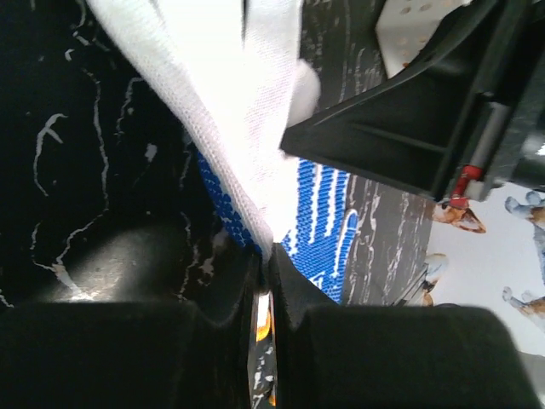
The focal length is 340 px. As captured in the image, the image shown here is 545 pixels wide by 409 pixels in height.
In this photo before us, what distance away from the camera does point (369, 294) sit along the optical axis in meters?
0.44

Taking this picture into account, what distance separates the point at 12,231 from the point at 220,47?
10.5 cm

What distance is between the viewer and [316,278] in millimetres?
283

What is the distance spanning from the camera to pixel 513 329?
2.290 ft

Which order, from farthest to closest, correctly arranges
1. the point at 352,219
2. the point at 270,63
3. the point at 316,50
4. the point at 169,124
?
the point at 352,219
the point at 316,50
the point at 270,63
the point at 169,124

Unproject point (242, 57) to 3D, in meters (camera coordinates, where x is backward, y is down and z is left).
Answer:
(-0.154, -0.070, 0.011)

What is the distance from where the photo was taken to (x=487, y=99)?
0.488 feet

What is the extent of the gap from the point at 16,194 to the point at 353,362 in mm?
115

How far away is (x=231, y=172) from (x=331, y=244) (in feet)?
0.64

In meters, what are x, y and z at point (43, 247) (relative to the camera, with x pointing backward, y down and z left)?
(-0.113, 0.014, 0.077)

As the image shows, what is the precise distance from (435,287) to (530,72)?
29.76 inches

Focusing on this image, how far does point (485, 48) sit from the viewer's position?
14.7 cm

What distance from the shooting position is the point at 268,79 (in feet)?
0.55

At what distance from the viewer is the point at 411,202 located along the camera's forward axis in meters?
0.53

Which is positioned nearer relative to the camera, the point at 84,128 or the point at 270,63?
the point at 84,128

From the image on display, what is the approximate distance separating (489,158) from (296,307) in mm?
127

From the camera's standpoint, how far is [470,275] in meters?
0.74

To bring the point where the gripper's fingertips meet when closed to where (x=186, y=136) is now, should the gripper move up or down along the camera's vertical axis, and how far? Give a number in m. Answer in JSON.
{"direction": "up", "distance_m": 0.051}

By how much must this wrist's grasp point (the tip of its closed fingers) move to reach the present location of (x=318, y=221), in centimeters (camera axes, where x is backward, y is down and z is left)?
(-11.6, -0.7, -4.3)

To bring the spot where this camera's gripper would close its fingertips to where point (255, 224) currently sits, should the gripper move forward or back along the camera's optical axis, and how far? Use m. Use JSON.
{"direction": "back", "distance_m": 0.023}

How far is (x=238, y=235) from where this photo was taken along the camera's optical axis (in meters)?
0.14

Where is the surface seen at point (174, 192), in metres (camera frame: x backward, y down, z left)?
(-0.153, -0.007, 0.042)

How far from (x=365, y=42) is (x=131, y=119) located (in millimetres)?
228

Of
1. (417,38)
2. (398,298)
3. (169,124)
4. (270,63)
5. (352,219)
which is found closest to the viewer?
(169,124)

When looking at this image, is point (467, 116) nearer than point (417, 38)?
Yes

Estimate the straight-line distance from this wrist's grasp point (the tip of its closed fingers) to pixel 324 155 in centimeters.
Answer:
6.3

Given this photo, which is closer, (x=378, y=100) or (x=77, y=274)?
(x=77, y=274)
